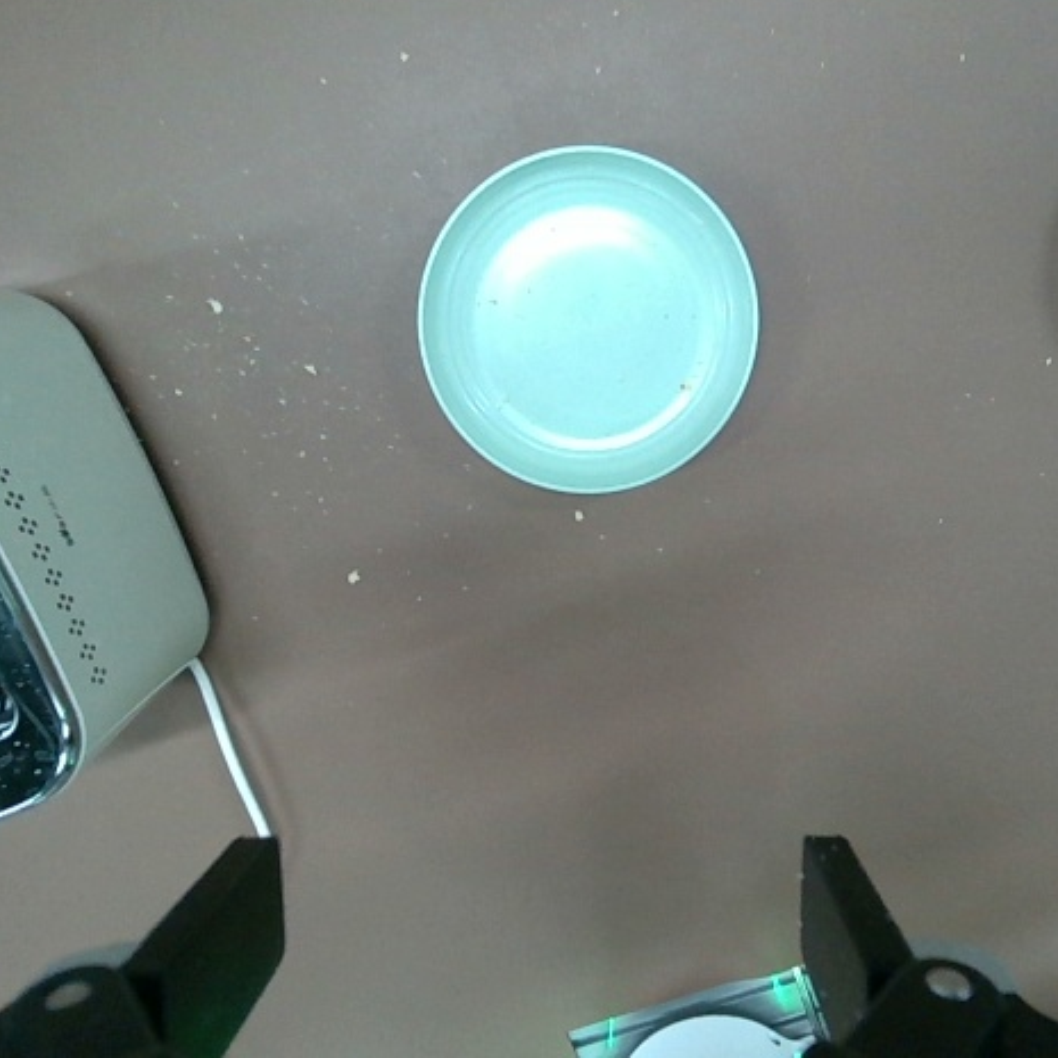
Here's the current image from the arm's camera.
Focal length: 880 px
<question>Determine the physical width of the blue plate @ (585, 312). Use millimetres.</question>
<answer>196 millimeters.</answer>
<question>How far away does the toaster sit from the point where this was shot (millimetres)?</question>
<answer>396 millimeters.</answer>
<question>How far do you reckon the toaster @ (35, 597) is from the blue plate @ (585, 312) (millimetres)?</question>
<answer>321 millimeters.</answer>
